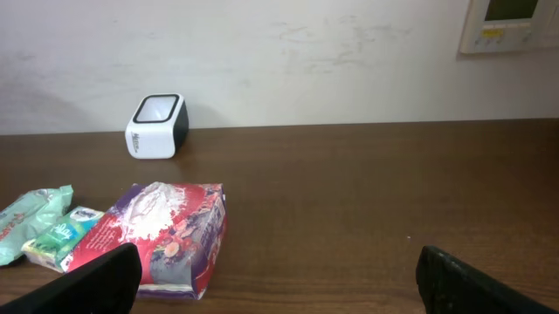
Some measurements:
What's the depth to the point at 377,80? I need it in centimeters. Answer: 57.6 cm
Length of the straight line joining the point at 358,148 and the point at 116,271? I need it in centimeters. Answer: 48.3 cm
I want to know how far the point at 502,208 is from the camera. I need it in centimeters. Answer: 36.1 cm
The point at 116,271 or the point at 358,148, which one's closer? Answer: The point at 116,271
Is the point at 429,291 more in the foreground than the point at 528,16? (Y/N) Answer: Y
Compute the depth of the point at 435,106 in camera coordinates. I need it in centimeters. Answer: 59.7 cm
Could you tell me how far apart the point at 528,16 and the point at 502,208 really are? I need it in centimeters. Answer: 37.2 cm
